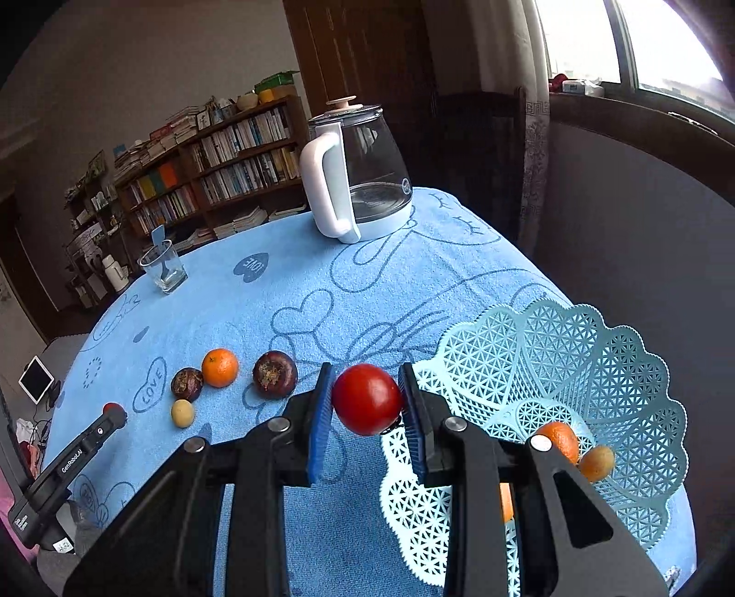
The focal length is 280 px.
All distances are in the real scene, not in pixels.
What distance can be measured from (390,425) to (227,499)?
15.1 cm

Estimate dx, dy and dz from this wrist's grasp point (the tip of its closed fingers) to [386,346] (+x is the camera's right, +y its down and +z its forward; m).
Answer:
(0.019, 0.006, 0.128)

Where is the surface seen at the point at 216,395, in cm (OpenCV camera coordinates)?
(-15.0, 9.6, 24.7)

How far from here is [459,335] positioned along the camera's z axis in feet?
0.622

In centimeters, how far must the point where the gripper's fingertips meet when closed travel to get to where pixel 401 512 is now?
7.9

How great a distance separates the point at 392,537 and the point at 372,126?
1.417 feet

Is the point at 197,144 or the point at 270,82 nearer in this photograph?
the point at 270,82

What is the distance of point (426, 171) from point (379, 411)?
186.3 centimetres

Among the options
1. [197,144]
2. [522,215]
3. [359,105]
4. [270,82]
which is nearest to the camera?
[359,105]

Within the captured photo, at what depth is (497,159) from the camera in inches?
35.42

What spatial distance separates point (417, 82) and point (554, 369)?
1787mm

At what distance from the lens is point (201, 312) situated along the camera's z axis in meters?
0.352

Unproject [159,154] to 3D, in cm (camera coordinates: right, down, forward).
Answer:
(-141.2, -100.6, 137.0)

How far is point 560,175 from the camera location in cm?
73.5

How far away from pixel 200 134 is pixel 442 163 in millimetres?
1486

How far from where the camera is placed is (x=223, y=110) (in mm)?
1295

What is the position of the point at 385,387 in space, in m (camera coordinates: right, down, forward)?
(0.008, 0.033, 0.103)

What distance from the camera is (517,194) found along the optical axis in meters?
0.876

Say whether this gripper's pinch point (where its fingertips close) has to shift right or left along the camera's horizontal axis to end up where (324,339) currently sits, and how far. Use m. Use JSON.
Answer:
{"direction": "left", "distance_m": 0.041}

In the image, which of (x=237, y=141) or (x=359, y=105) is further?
(x=237, y=141)

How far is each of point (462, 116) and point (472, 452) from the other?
1270 mm

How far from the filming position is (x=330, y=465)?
0.182 meters

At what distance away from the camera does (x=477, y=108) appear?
0.840 metres

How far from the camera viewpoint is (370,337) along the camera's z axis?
0.267 meters

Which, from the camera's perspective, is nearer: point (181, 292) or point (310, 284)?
point (310, 284)

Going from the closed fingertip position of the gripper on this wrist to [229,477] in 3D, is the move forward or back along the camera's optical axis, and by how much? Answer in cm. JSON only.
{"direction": "back", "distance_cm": 6.8}

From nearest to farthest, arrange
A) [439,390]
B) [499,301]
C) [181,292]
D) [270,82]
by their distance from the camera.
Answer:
[439,390] < [499,301] < [181,292] < [270,82]
